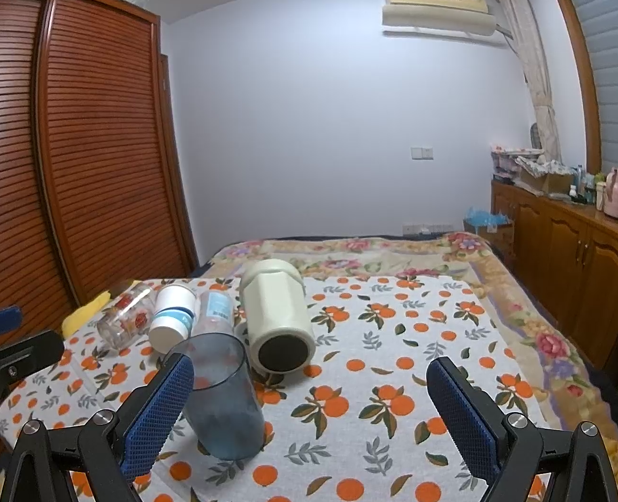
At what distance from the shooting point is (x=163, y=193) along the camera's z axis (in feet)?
4.258

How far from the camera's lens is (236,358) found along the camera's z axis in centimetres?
19.4

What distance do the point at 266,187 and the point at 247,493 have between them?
7.552 feet

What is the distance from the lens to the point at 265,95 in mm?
2071

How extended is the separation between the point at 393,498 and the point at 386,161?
2.224 m

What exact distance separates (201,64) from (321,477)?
2.731 m

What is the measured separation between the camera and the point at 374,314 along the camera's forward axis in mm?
405

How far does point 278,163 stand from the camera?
2.255 metres

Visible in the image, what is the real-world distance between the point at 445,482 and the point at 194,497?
0.203 metres

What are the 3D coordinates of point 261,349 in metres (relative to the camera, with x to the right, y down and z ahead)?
(-0.048, 0.100, 0.283)

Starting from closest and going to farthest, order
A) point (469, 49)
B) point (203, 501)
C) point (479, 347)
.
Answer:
point (203, 501) → point (479, 347) → point (469, 49)

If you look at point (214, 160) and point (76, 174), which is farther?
point (214, 160)

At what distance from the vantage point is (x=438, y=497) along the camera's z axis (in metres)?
0.145

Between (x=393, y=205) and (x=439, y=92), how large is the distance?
3.326 feet

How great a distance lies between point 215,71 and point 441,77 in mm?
1798

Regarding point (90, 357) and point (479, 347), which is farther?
point (90, 357)

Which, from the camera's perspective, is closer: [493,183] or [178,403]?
[178,403]

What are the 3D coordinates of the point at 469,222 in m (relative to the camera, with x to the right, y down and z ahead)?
(1.117, -0.214, 1.829)

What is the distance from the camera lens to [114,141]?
0.944 m

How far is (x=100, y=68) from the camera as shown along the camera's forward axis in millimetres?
784

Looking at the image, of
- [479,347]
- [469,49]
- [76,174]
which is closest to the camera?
[479,347]

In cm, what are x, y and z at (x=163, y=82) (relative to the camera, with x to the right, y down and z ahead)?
(-75.9, -90.2, 121.7)

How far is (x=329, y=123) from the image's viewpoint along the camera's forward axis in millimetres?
2089
